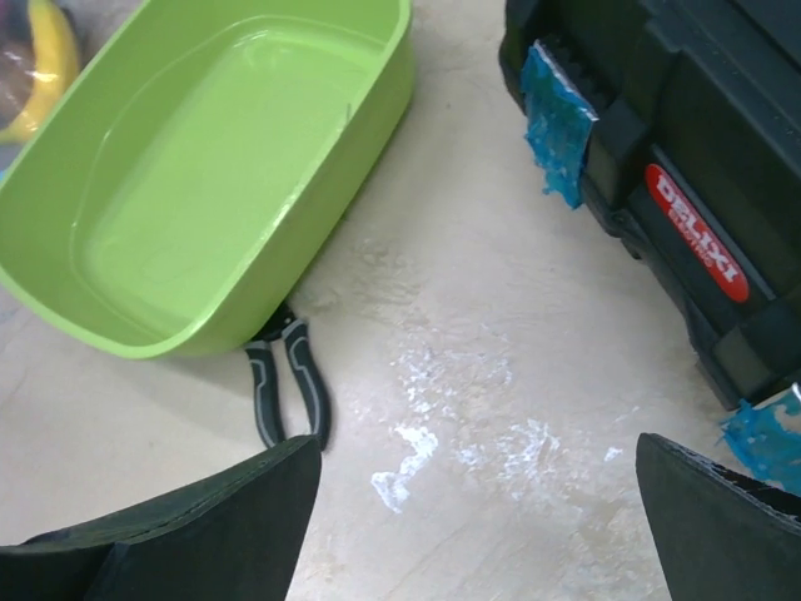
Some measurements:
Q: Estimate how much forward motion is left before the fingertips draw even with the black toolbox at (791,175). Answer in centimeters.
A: About 8.4 centimeters.
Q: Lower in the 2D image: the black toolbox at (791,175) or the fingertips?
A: The fingertips.
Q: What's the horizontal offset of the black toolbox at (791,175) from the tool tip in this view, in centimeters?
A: Right: 11.1 centimeters.
